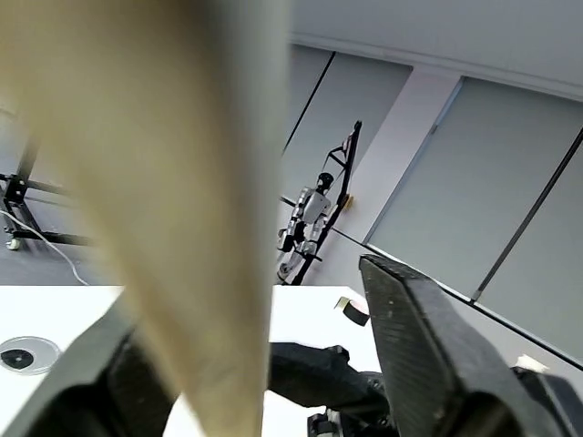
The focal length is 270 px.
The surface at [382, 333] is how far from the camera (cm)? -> The surface at [382, 333] lies at roughly 8.3 centimetres from the camera.
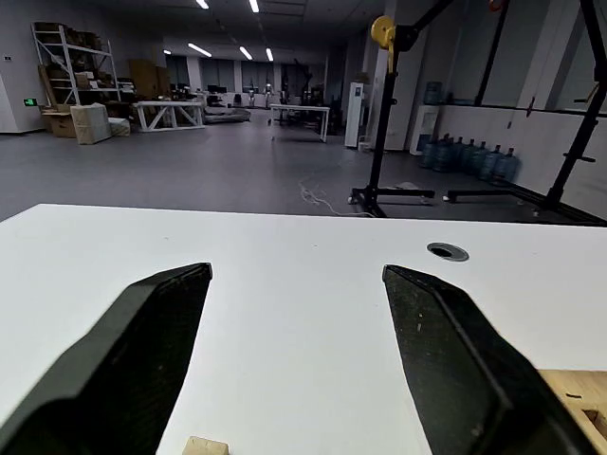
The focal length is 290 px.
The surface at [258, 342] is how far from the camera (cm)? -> The surface at [258, 342] lies at roughly 26.1 centimetres from the camera.
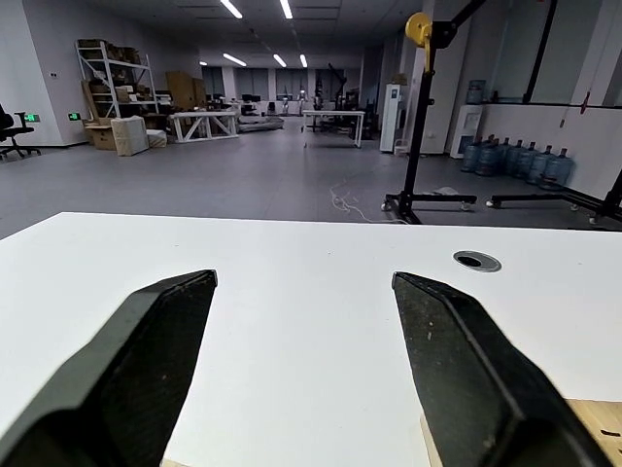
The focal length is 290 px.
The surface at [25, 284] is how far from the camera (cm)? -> The surface at [25, 284] lies at roughly 34.2 centimetres from the camera.
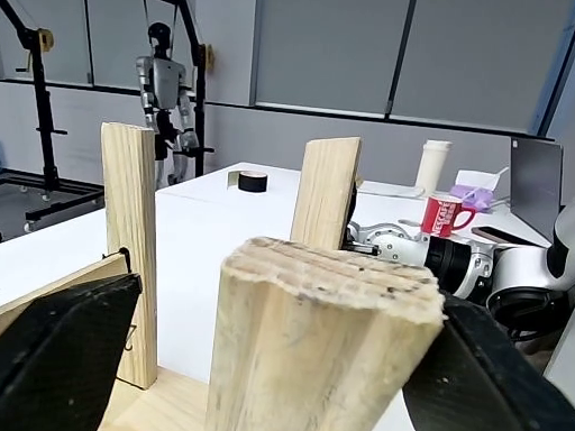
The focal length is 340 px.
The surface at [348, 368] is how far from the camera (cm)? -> The surface at [348, 368] lies at roughly 7.1 centimetres from the camera.
